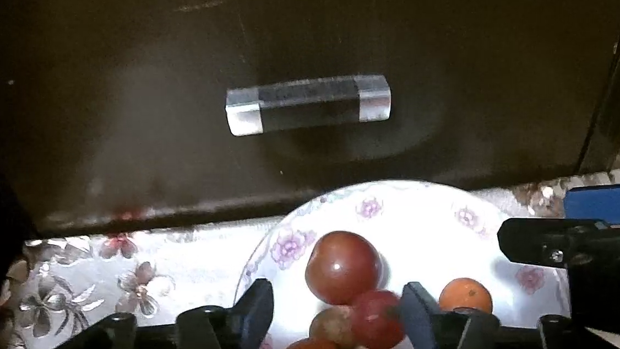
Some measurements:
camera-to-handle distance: 21.4 centimetres.
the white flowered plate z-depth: 25.8 centimetres.
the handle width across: 2.6 centimetres.
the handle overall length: 8.8 centimetres.
